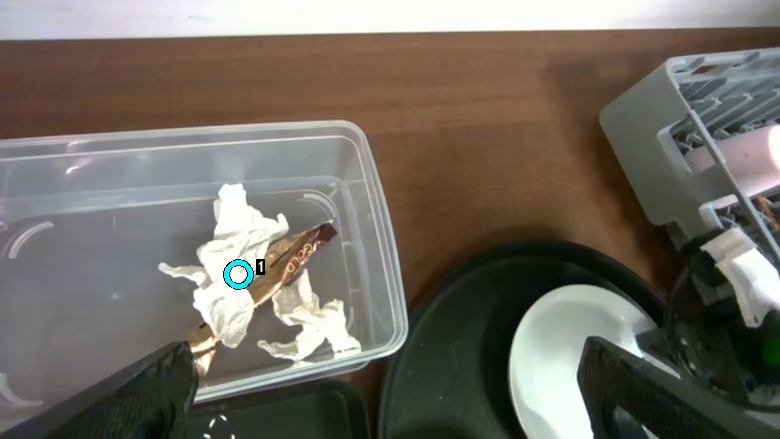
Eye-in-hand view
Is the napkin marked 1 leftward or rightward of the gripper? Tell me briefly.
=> Easy: left.
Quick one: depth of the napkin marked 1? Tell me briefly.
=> Roughly 325 mm from the viewpoint.
